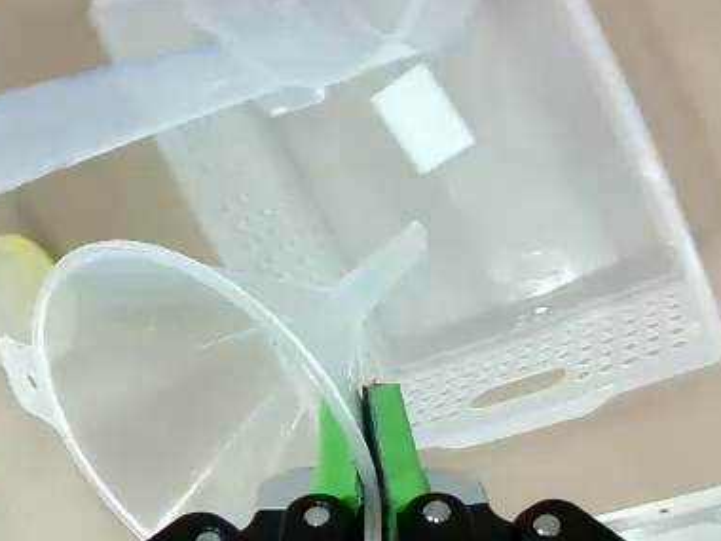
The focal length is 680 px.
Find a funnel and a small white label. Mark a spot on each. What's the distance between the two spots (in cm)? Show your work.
Funnel: at (181, 373), depth ≈ 18.8 cm
Small white label: at (418, 111), depth ≈ 36.3 cm
Gap in the image plane ≈ 13.9 cm
Depth gap = 36.3 - 18.8 = 17.5 cm
Distance = sqrt(gap in the image plane^2 + depth gap^2) = sqrt(13.9^2 + 17.5^2) = 22.3 cm
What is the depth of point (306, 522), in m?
0.102
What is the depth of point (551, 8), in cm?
31.9
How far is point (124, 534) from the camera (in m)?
0.615
